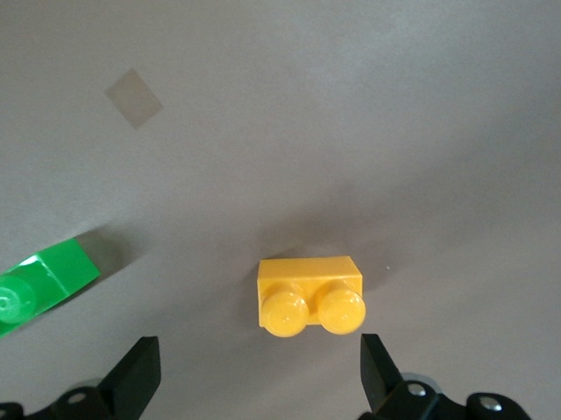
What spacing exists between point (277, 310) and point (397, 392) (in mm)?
88

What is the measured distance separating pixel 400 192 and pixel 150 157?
6.50 inches

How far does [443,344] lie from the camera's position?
24.7cm

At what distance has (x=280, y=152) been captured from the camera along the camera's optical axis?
0.219m

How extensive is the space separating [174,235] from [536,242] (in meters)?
0.250

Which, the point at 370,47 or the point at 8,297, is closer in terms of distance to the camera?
the point at 8,297

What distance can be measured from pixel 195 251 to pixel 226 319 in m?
0.053

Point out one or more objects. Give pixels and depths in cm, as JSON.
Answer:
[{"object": "yellow block", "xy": [308, 297], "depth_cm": 20.1}]

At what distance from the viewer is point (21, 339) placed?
234 millimetres

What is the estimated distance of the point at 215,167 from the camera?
21.9 centimetres

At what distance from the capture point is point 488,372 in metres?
0.252

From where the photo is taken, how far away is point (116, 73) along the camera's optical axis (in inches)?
8.15

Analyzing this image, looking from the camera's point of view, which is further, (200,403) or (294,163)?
(200,403)

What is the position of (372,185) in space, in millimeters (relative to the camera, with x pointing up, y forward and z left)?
(19, 225, -59)

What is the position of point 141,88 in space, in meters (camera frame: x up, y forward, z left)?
(0.078, 0.209, 0.088)

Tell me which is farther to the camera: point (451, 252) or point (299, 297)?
point (451, 252)

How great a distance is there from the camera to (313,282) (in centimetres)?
20.1

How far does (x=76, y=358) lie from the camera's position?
0.238m
